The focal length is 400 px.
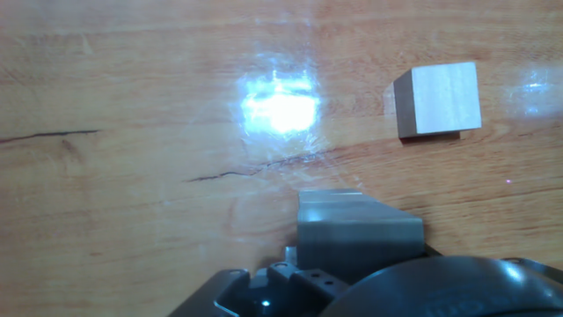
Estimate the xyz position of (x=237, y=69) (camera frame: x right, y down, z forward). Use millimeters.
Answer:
(-52, -96, 419)

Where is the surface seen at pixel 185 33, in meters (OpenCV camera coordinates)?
(-0.107, -0.133, 0.419)

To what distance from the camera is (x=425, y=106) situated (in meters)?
0.36

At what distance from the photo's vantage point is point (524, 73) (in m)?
0.42

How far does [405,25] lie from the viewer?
0.42 metres

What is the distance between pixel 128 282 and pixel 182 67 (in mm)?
231

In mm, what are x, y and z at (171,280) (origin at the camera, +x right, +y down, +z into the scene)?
(-121, 125, 416)

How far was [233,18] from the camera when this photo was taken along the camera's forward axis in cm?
41.9

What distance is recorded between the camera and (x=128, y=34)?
16.49 inches

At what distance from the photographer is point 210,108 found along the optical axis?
0.42 metres

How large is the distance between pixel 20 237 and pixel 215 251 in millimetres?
203

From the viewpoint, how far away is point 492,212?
41.7cm

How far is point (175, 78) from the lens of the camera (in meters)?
0.42

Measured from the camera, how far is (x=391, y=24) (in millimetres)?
420

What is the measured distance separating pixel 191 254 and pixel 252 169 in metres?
0.11

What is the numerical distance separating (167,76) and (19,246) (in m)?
0.23

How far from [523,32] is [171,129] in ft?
1.26

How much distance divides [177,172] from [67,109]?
0.13 meters
